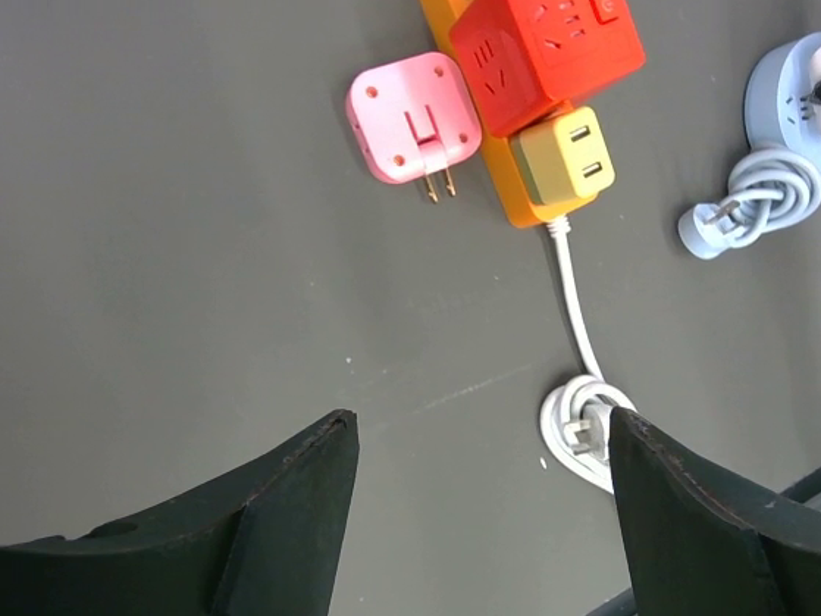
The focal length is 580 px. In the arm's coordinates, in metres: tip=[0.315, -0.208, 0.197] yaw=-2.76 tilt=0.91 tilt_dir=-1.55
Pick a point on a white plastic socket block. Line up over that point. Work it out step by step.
White plastic socket block: at (779, 112)
Going straight down, the gripper lands at: (346, 373)
Gap right in the picture: about 0.288 m
Gap up in the picture: about 0.172 m
Picture right, in the arm's axes = (cos(yaw), sin(yaw)) = (cos(-2.76), sin(-2.76)) = (-0.928, -0.372)
Picture up, in the arm's axes = (-sin(yaw), cos(yaw)) = (0.372, -0.928)
Move = gap right * picture right + gap up * picture up = 0.288 * (-0.928, -0.372) + 0.172 * (0.372, -0.928) = (-0.203, -0.267) m
Target = tip + move = (0.315, -0.208) + (-0.203, -0.267) = (0.112, -0.475) m
Distance to move = sqrt((-0.203)^2 + (-0.267)^2) = 0.335 m
Lined up to begin with (within 0.02 m)? 0.335 >= 0.02, so no
